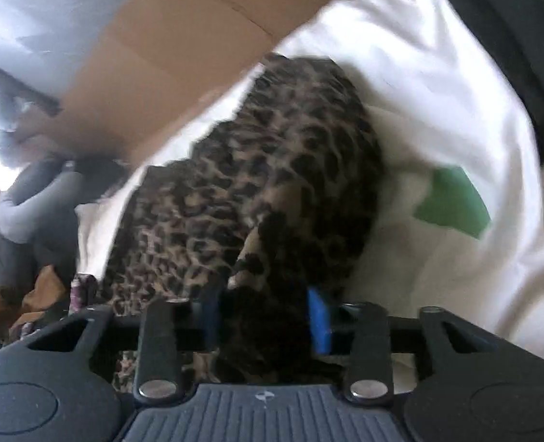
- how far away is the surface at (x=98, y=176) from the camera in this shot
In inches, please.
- around 30.2 in
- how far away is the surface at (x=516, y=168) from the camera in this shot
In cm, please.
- around 15.3 cm
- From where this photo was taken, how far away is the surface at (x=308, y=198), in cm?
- around 19.0 cm
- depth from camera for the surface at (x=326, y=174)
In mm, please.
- around 200 mm
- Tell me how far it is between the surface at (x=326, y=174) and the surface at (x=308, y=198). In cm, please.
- around 2.1 cm
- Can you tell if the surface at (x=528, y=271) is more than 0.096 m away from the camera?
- yes
